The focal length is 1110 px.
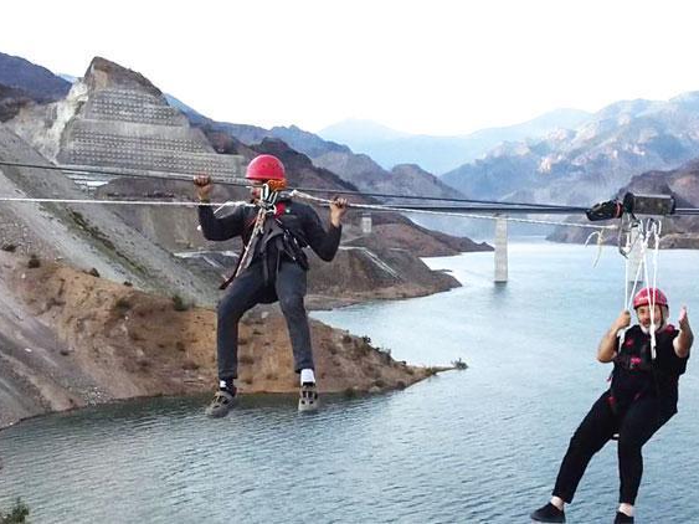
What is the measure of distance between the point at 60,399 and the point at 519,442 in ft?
63.3

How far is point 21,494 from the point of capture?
3269cm

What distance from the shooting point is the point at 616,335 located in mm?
11333

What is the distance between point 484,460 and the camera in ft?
121

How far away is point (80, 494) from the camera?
1269 inches

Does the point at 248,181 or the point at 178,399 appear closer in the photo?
the point at 248,181

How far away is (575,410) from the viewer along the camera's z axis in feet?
152

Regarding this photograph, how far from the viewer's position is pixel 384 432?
42.0 meters

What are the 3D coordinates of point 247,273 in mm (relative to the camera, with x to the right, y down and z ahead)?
(-1090, 126, 11958)

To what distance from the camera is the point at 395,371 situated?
5483 cm

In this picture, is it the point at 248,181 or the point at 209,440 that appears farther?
the point at 209,440

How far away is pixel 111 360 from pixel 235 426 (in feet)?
30.8

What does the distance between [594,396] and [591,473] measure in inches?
606

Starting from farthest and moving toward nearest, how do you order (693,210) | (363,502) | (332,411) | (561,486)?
(332,411), (363,502), (693,210), (561,486)

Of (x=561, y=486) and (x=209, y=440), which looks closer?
(x=561, y=486)

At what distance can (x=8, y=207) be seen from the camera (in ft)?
192

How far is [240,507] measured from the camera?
102 feet

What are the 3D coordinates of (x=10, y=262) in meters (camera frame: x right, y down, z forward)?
(-16.08, 0.03, 53.29)

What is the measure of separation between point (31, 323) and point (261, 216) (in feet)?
132

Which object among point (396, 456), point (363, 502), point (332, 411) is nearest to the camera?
point (363, 502)

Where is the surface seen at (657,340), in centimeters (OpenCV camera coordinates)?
(314, 80, 1126)

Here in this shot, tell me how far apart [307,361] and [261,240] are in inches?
54.6

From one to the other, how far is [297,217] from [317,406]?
80.4 inches
